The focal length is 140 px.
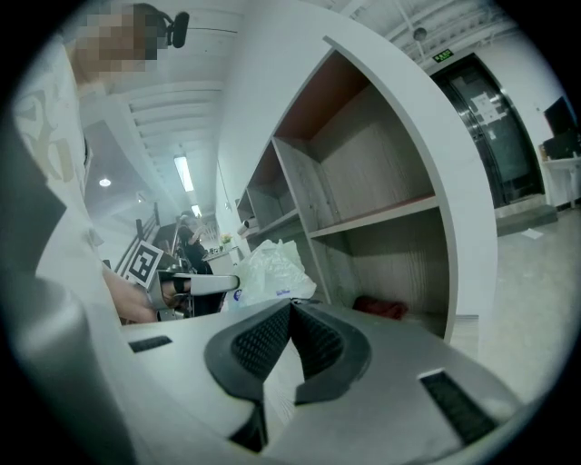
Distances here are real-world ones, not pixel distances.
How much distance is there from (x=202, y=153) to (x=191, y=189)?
2.676 feet

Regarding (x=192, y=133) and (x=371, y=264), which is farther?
(x=192, y=133)

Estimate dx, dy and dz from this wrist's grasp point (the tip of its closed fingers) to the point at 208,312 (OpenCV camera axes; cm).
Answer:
(-14.8, 10.1, 10.4)

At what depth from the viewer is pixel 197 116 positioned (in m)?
1.303

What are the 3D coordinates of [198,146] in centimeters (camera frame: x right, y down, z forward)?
(-150.5, -135.4, 176.4)

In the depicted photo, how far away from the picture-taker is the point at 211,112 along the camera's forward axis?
1332 mm

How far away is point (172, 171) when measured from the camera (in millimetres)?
1942

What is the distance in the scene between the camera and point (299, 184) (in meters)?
0.328

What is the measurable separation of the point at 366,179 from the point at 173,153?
2.738 metres

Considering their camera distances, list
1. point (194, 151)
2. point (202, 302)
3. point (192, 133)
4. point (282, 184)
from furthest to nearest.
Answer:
point (194, 151) → point (192, 133) → point (282, 184) → point (202, 302)

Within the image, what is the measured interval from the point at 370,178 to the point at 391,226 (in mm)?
119

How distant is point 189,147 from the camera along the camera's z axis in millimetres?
1698

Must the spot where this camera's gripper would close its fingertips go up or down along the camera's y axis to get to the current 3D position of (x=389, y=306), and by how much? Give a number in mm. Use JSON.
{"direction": "down", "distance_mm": 142}

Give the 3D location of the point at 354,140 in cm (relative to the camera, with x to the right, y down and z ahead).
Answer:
(15.1, -21.5, 27.6)

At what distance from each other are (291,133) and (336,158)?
0.138 m

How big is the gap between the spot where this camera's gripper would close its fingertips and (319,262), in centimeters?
22.1

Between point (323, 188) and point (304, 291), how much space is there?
0.300 meters

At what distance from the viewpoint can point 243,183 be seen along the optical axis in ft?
3.504

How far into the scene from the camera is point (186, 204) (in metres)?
3.086

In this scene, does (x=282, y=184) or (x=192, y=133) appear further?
(x=192, y=133)

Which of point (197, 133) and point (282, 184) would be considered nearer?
point (282, 184)

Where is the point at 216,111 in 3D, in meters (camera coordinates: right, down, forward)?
(-0.999, -1.588, 1.347)

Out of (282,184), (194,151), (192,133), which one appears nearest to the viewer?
(282,184)

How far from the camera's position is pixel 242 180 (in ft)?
3.488

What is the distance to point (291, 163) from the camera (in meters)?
0.330

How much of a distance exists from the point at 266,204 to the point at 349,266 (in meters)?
0.434

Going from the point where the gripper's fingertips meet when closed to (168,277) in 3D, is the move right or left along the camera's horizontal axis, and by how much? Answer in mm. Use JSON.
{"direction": "left", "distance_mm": 182}
